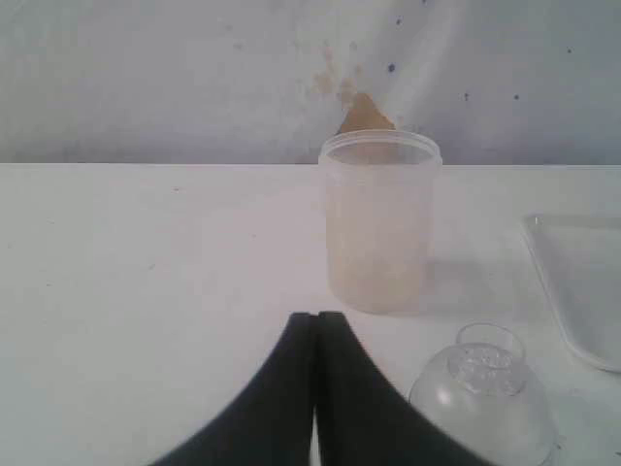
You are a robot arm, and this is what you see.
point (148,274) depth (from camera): 48.0 cm
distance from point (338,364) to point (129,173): 68.9 cm
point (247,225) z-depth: 56.4 cm
